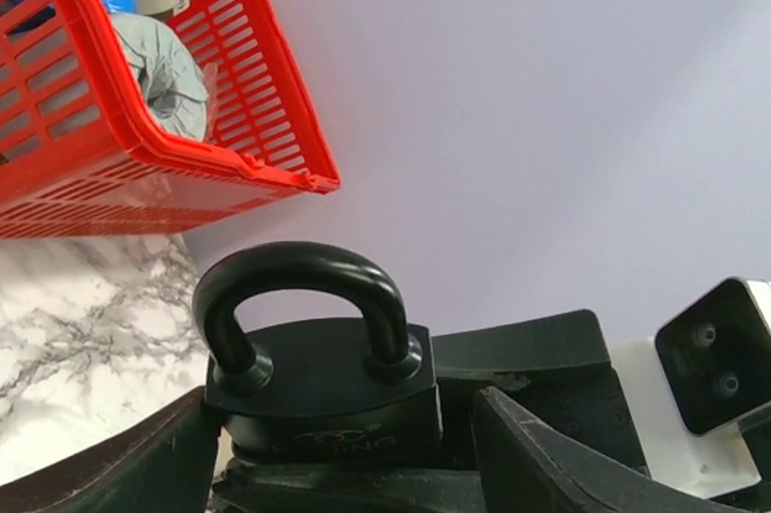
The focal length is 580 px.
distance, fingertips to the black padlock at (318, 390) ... 2.1 centimeters.
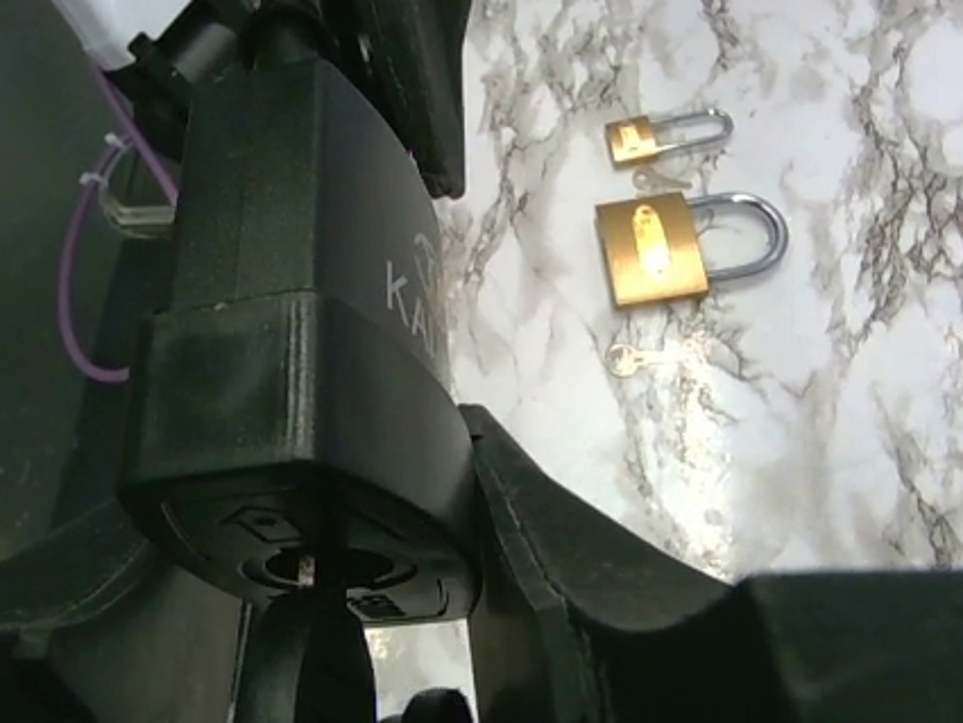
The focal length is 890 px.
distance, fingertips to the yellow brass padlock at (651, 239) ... 38.8 centimeters.
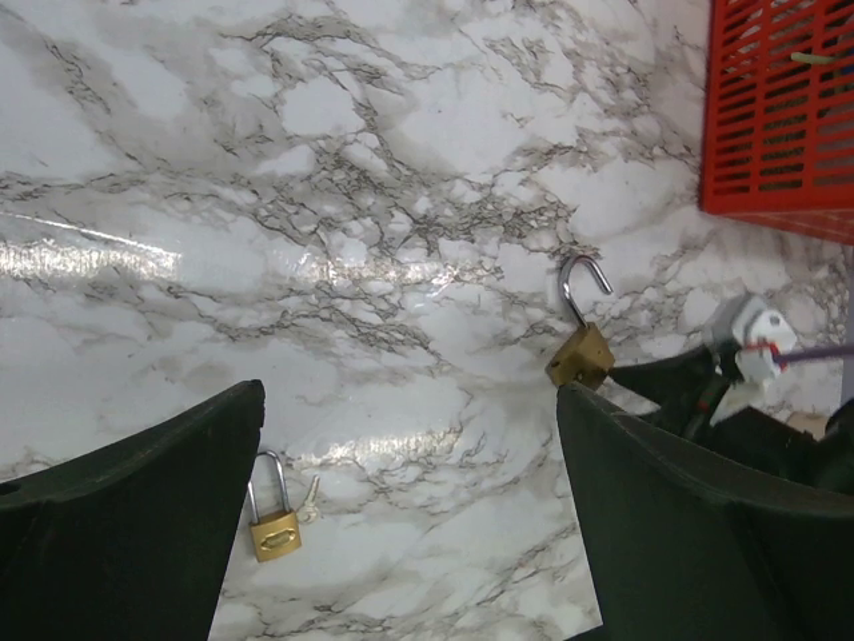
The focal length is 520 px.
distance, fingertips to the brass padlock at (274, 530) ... 24.5 centimeters.
